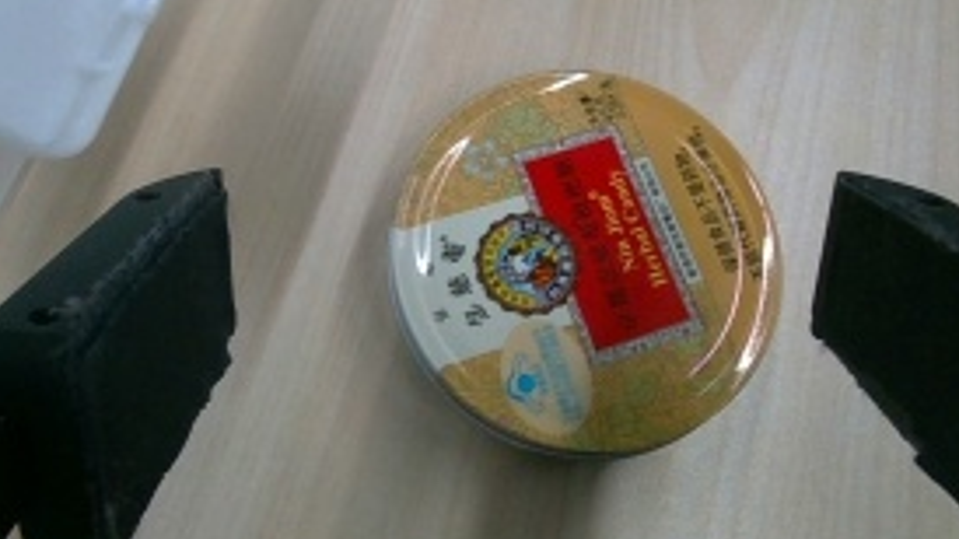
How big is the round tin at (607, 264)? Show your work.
Physical size ≈ 6.8 cm
Endpoints: (393, 264), (778, 264)
Size in the image = 778 - 393 = 385 px
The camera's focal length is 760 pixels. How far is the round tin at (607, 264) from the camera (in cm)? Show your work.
Distance = focal length * physical size / size in the image = 760 * 6.8 / 385 = 13.4 cm
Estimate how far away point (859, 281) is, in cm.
8.7
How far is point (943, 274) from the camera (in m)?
0.075
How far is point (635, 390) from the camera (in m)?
0.125
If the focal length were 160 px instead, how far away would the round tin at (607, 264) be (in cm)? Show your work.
Distance = focal length * physical size / size in the image = 160 * 6.8 / 385 = 2.8 cm
